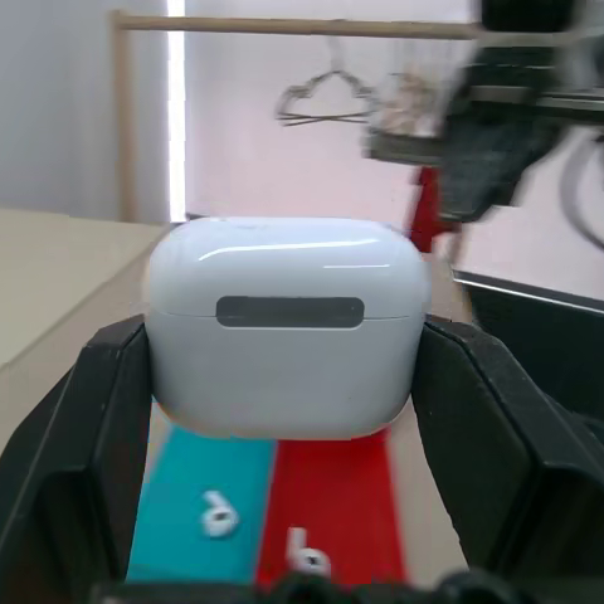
If your backpack had only a little room left, which would be easier to squeeze in: the white case near column 285, row 321 or the white earbud near column 220, row 519?
(A) the white earbud
(B) the white case
-> A
If a list named the white earbud near column 220, row 519 as the bulky one and the white case near column 285, row 321 as the compact one, would the list contain an error?
(A) no
(B) yes
-> B
